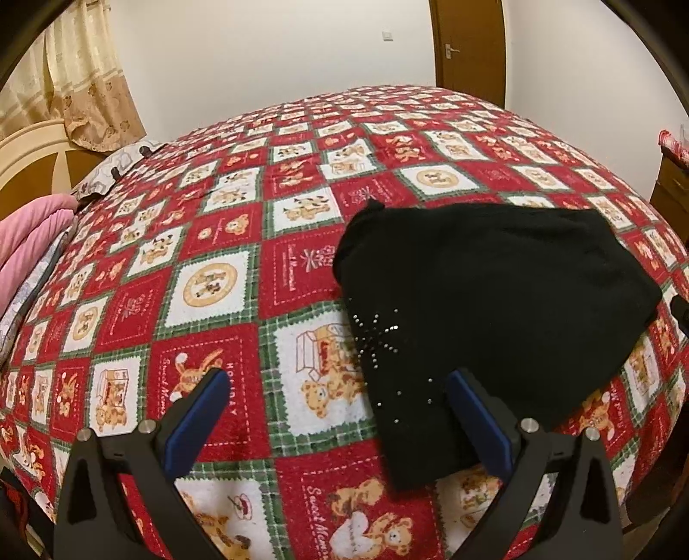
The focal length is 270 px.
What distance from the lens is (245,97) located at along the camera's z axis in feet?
5.195

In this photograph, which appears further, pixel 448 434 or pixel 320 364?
pixel 320 364

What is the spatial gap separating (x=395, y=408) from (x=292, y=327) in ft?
0.294

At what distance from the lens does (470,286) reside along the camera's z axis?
0.140 m

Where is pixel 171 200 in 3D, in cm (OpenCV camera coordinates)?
(-29.6, -16.7, 38.2)

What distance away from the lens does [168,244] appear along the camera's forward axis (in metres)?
0.273

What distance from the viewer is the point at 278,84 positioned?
1577 millimetres

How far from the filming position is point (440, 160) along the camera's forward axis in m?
0.329

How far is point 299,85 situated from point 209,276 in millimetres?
2184

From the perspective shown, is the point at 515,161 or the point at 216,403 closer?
the point at 216,403

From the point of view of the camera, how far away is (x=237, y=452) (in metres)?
0.126

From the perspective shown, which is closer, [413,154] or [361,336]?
[361,336]

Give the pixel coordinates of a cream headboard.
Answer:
(35, 151)

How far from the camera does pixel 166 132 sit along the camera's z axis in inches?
61.33

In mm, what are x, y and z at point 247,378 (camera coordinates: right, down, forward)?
(-57, 54, 156)

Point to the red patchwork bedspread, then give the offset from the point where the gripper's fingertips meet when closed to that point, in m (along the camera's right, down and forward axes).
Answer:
(241, 267), offset (-0.085, -0.059, 0.095)

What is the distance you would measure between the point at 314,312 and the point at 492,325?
0.117 m

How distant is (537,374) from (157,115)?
2.485m

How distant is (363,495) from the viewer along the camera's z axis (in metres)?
0.109

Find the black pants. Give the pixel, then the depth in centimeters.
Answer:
(487, 310), 13.0 centimeters
